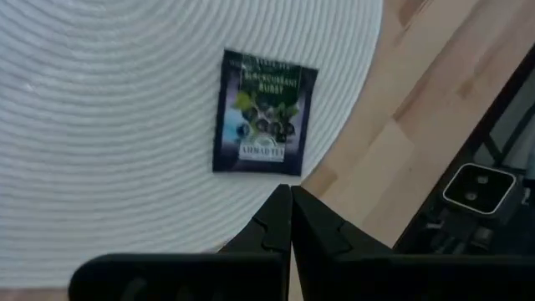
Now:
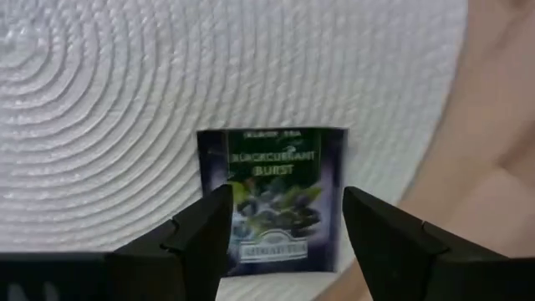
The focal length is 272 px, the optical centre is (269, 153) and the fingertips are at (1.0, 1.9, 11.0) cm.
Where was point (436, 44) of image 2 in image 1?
[369, 19]
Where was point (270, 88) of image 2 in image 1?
[274, 30]
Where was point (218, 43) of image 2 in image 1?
out of view
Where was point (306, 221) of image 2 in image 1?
[286, 131]
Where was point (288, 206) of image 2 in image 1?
[276, 117]
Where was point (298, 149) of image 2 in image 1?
[287, 77]
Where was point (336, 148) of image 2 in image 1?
[310, 83]
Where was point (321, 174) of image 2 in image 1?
[298, 99]
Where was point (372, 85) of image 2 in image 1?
[334, 40]
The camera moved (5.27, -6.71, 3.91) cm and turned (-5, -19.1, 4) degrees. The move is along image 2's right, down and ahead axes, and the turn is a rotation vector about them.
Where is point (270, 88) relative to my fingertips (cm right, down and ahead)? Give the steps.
Match in image 1: (274, 30)
Lens distortion: small
Without the rotation = (274, 30) rotated by (5, 19.1, -4) degrees = (361, -12)
Shift in y = -12 - 88 = -100 px
Pixels from centre = -12 - 153 = -165 px
Depth = (focal length * move down - pixels from centre * move ahead) / shift = (272 * (-6.71) - (-165) * 3.91) / (-100) = (-1825.12 - (-645.15)) / (-100) = -1179.97 / (-100) = 11.8 cm
Right of the camera = (x - centre x) * depth / focal length = (270 - 269) * 11.8 / 272 = 0.0 cm
Down from the camera = (y - centre y) * depth / focal length = (88 - 153) * 11.8 / 272 = -2.8 cm
From the fingertips = (right, down, depth) - fingertips = (0.0, -2.8, 11.8) - (1.0, 1.9, 11.0) = (-1.0, -4.7, 0.8) cm
Between the fingers? no
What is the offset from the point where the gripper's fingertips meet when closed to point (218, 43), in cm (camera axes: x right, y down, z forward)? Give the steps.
Match in image 1: out of view, so can't triangulate
Depth ~ 11.2 cm
Right of the camera = (x - centre x) * depth / focal length = (218 - 269) * 11.2 / 272 = -2.1 cm
Down from the camera = (y - centre y) * depth / focal length = (43 - 153) * 11.2 / 272 = -4.5 cm
From the fingertips = (right, down, depth) - fingertips = (-2.1, -4.5, 11.2) - (1.0, 1.9, 11.0) = (-3.1, -6.4, 0.2) cm
Between the fingers? no
